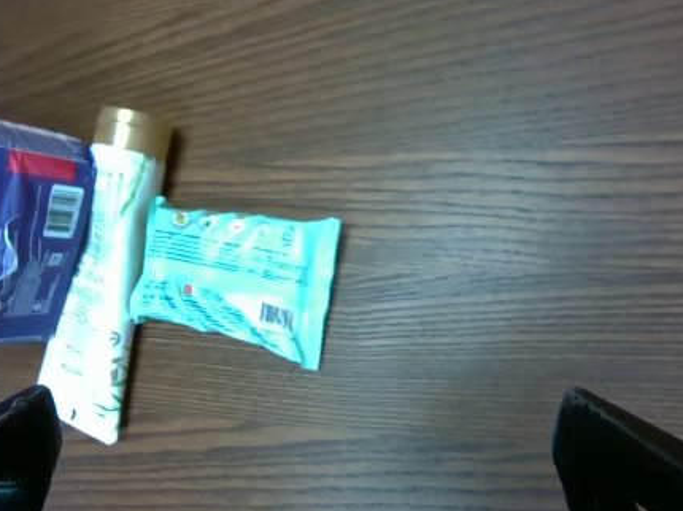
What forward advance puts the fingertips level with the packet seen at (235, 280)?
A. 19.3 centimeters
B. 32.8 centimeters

A.

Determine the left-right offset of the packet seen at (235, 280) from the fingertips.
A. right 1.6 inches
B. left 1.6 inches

B.

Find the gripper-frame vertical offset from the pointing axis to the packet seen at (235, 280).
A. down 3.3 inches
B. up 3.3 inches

A.

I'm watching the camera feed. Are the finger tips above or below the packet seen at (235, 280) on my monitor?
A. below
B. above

A.

